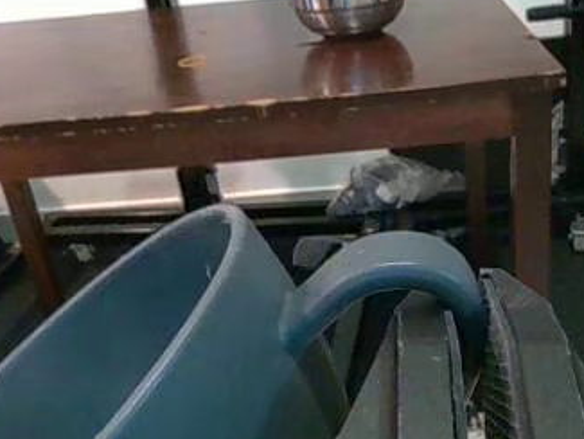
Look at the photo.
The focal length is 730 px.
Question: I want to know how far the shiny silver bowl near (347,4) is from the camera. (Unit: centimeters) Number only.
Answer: 89.7

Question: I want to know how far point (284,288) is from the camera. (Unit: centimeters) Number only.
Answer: 11.4

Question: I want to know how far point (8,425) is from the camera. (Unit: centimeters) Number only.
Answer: 18.2

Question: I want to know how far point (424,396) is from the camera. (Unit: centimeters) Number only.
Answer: 7.7

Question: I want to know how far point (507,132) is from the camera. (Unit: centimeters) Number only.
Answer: 73.4

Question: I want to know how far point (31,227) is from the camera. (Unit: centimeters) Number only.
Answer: 148.7

